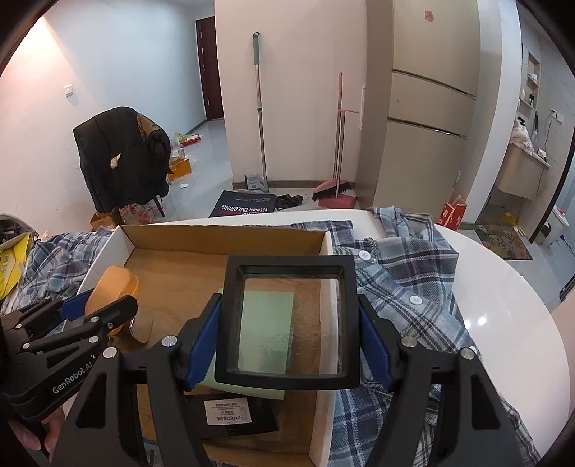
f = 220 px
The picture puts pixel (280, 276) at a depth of 12 centimeters.
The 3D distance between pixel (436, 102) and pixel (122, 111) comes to 169 centimeters.
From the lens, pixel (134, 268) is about 21 centimeters away.
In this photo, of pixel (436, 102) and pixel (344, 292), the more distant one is pixel (436, 102).
